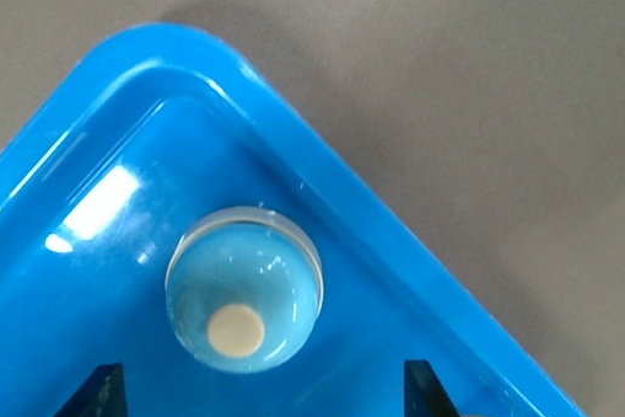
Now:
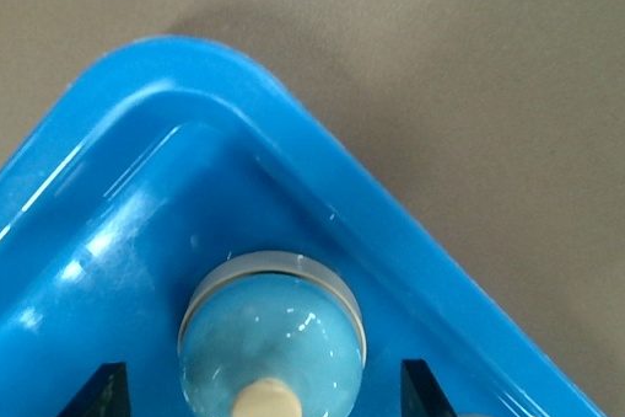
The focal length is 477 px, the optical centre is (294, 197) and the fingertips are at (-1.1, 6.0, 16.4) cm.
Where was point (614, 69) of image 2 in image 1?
[529, 57]
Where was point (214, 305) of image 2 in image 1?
[196, 247]
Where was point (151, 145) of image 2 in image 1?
[143, 116]
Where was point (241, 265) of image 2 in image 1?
[220, 216]
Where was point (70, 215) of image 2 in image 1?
[71, 178]
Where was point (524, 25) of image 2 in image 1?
[455, 19]
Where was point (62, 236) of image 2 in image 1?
[63, 196]
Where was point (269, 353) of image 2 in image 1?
[240, 286]
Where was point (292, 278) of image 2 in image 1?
[263, 227]
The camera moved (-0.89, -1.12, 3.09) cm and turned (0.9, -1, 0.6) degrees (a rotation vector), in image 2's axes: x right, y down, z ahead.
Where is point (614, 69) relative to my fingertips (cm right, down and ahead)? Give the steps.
Same point in image 1: (529, 57)
Lens distortion: small
With the camera's turn undone = (529, 57) rotated by (-0.9, 1, -0.6) degrees = (537, 61)
Parallax in x = 537 - 614 = -77 px
Pixels from centre = 537 - 294 = 243 px
Depth = (focal length * move right - pixels from centre * move ahead) / parallax = (477 * (-0.89) - 243 * 3.09) / (-77) = (-424.53 - 750.87) / (-77) = -1175.4 / (-77) = 15.3 cm
Right of the camera ≈ 10.4 cm
Down from the camera ≈ -4.2 cm
From the fingertips = (right, down, depth) - fingertips = (10.4, -4.2, 15.3) - (-1.1, 6.0, 16.4) = (11.5, -10.2, -1.1) cm
Between the fingers? no
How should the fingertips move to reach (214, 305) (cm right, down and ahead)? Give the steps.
Same point in image 1: (196, 247)
Lens distortion: small
With the camera's turn undone = (196, 247) rotated by (-0.9, 1, -0.6) degrees = (205, 255)
Parallax in y = 255 - 305 = -50 px
Pixels from centre = 255 - 197 = 58 px
Depth = (focal length * move down - pixels from centre * move ahead) / parallax = (477 * (-1.12) - 58 * 3.09) / (-50) = (-534.24 - 179.22) / (-50) = -713.46 / (-50) = 14.3 cm
Right of the camera = (x - centre x) * depth / focal length = (214 - 294) * 14.3 / 477 = -2.4 cm
Down from the camera = (y - centre y) * depth / focal length = (305 - 197) * 14.3 / 477 = 3.2 cm
From the fingertips = (right, down, depth) - fingertips = (-2.4, 3.2, 14.3) - (-1.1, 6.0, 16.4) = (-1.3, -2.8, -2.1) cm
Between the fingers? no
